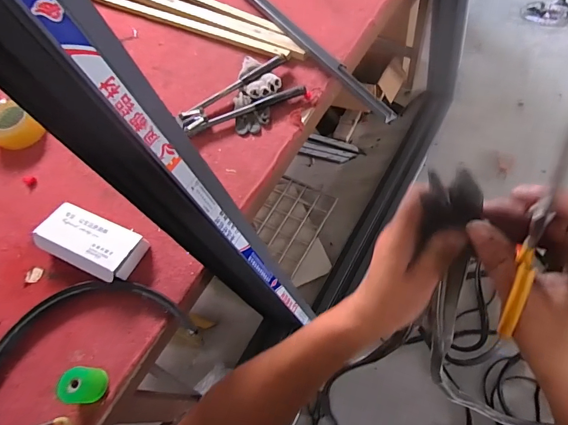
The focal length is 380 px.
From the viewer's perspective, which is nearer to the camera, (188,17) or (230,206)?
(230,206)

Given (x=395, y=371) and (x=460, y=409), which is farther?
(x=395, y=371)

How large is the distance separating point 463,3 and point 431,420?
60.51 inches

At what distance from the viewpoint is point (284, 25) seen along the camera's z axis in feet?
3.62

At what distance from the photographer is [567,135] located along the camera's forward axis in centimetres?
179.0

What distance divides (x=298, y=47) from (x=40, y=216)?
0.77 meters

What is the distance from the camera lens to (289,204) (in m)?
1.75

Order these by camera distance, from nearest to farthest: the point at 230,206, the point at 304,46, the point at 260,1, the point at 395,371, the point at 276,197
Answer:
the point at 230,206
the point at 304,46
the point at 260,1
the point at 395,371
the point at 276,197

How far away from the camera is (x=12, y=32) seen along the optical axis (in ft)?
1.25

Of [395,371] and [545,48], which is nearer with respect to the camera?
[395,371]

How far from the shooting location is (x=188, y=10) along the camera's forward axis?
1.22 metres

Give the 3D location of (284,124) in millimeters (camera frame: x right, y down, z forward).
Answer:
(8, -223, 979)

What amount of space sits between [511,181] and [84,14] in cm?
178.0

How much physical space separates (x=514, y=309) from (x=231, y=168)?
78.7 cm

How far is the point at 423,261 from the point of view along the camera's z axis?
0.898ft

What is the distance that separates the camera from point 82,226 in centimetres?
88.0

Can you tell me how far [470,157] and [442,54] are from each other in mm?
554

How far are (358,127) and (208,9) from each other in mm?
928

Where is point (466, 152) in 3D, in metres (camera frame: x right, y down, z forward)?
(0.932, -0.306, 1.851)

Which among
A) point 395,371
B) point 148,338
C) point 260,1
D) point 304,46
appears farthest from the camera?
point 395,371

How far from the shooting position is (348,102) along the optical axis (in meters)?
1.88

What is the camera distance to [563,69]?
6.317ft

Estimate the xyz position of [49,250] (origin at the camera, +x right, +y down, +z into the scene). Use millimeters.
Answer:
(-496, 84, 890)
